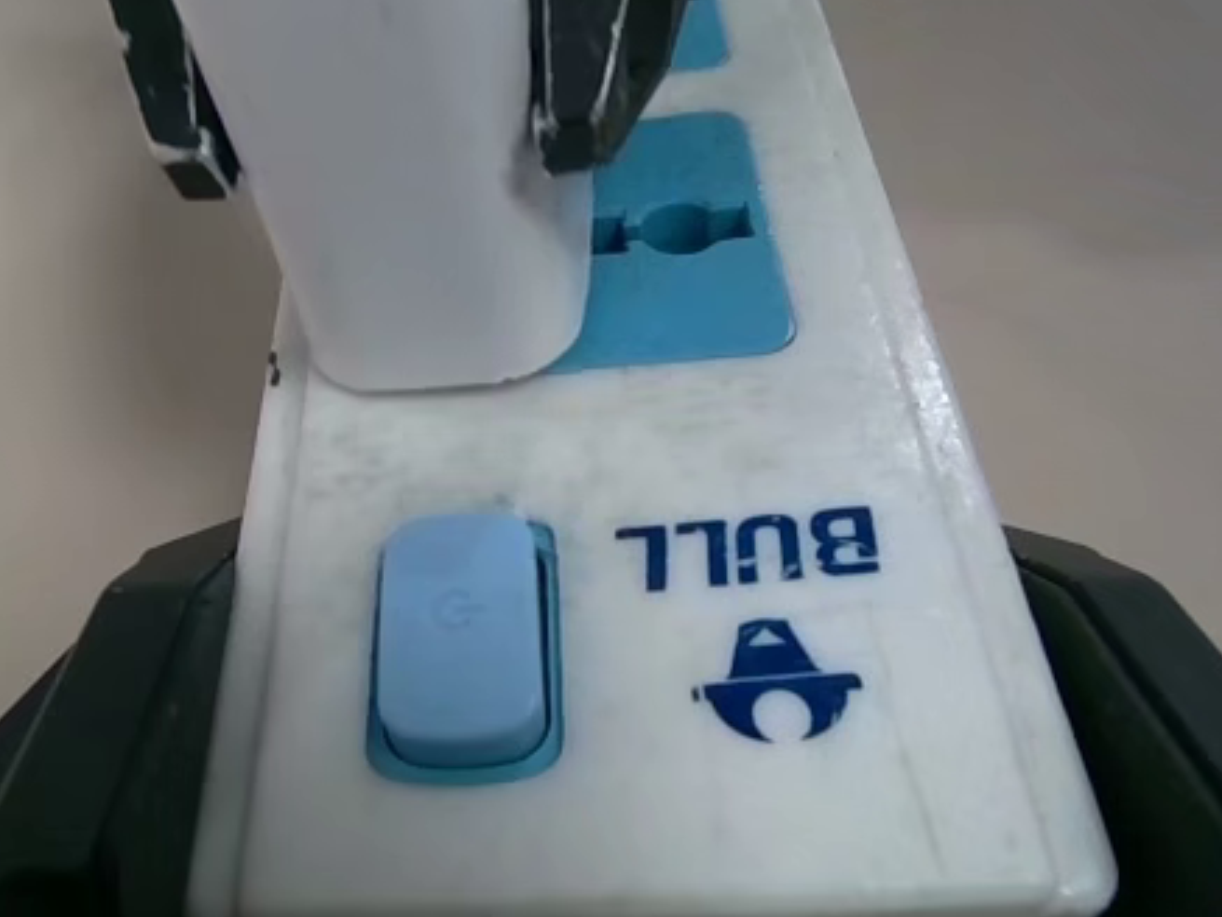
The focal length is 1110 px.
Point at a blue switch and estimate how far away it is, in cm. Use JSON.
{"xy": [457, 636], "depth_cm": 7.5}
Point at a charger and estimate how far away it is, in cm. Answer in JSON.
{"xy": [367, 104], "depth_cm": 7.1}
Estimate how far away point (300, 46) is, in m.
0.068
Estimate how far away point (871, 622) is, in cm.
7.5
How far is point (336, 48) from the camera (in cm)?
6.8
